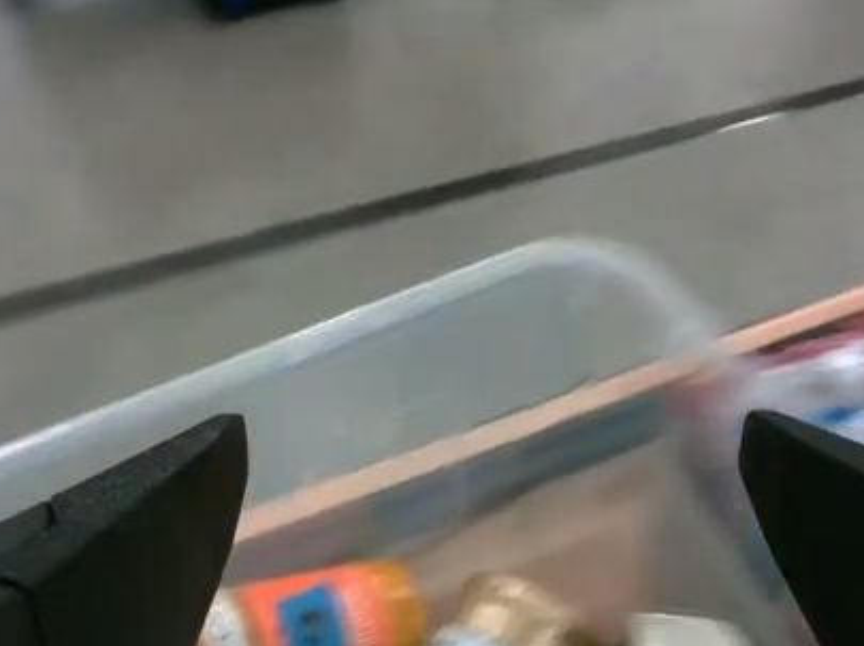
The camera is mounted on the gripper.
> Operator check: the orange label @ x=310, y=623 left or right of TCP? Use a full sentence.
To center on the orange label @ x=310, y=623, the arm must translate left.
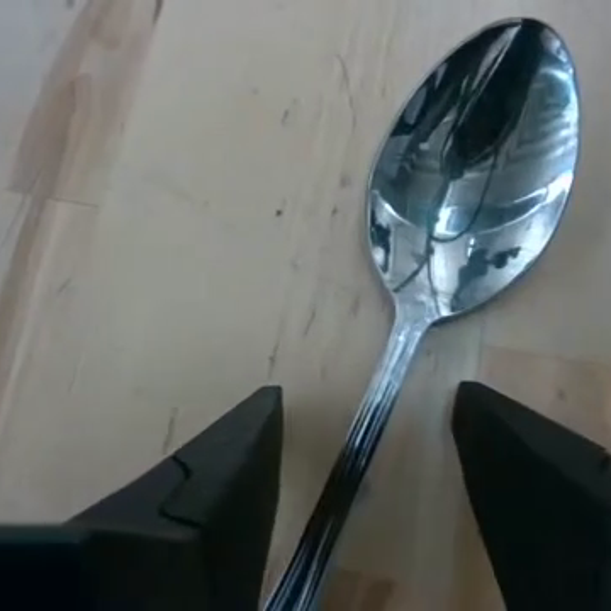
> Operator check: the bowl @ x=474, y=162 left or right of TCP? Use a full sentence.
To center on the bowl @ x=474, y=162, the arm must translate right.
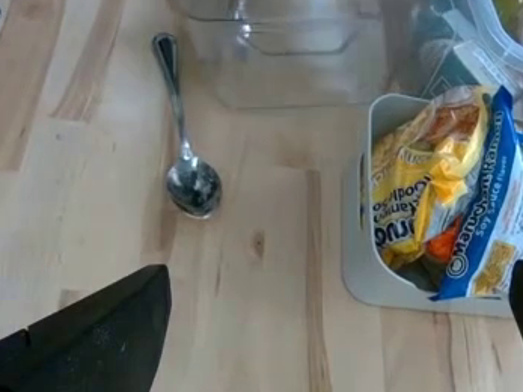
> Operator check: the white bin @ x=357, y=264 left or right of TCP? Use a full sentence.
To center on the white bin @ x=357, y=264, the arm must translate right.
